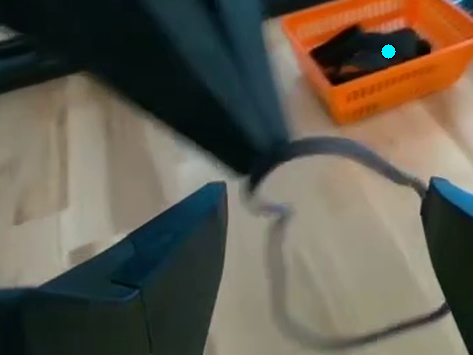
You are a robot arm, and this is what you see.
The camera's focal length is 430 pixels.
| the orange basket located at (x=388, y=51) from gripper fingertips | 12.1 in |
